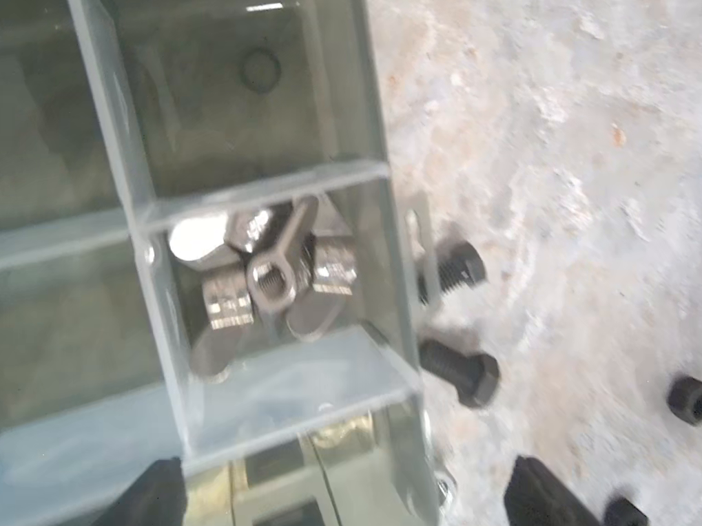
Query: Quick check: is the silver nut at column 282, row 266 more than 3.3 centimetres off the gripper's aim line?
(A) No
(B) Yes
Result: A
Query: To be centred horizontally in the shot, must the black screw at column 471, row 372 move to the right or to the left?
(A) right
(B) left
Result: B
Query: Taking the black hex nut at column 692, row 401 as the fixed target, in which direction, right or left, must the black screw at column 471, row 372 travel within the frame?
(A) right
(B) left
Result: A
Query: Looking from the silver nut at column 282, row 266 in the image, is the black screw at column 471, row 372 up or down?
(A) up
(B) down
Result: B
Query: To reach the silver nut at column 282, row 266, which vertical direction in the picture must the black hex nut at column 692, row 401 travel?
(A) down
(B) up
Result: B
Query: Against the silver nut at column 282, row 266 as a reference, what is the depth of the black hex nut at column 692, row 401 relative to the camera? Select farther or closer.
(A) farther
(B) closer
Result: A
